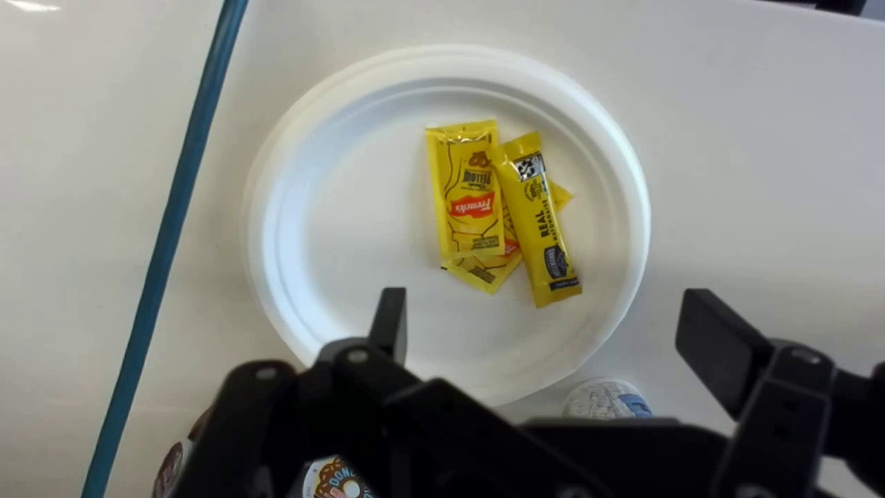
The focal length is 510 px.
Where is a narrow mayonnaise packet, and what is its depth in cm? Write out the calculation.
Location: (543, 236)
Endpoints: (514, 226), (557, 214)
Span in the image = sqrt((557 - 514)^2 + (226 - 214)^2) = 45 px
Physical span: about 2.5 cm
Depth = focal length * physical span / span in the image = 510 * 2.5 / 45 = 28.3 cm
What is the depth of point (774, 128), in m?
0.27
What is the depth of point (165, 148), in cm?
27.1
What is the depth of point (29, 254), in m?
0.30
